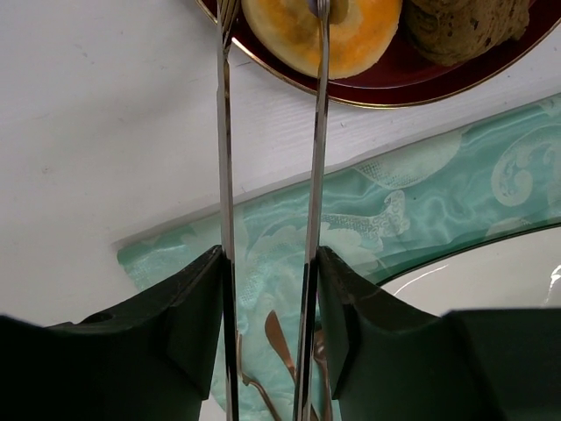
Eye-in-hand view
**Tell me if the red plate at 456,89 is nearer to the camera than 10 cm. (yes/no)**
no

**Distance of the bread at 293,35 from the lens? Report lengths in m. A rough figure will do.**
About 0.19 m.

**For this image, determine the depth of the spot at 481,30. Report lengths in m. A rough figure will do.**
About 0.19 m.

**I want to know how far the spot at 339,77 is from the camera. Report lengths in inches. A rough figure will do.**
The spot at 339,77 sits about 8 in away.

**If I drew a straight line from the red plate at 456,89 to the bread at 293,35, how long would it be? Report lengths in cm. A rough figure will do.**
Straight line: 12 cm.

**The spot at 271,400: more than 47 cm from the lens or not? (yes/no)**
no

